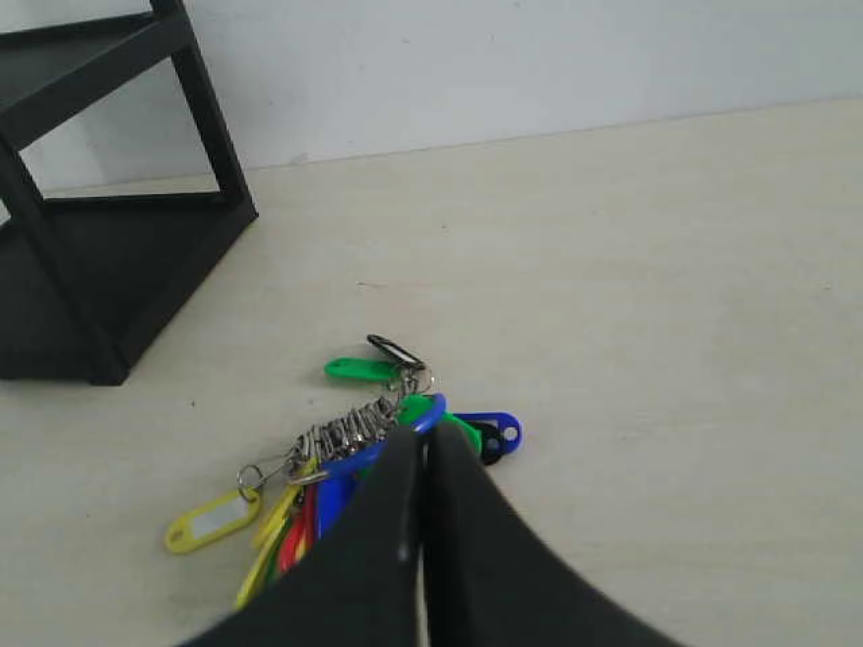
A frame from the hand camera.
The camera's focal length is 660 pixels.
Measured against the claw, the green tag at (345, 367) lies left.
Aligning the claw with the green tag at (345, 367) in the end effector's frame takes 0.048 m left and 0.113 m down.
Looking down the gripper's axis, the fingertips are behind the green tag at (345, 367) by 0.269 m.
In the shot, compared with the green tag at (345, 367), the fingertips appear lower.
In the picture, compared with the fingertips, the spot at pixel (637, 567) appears lower.
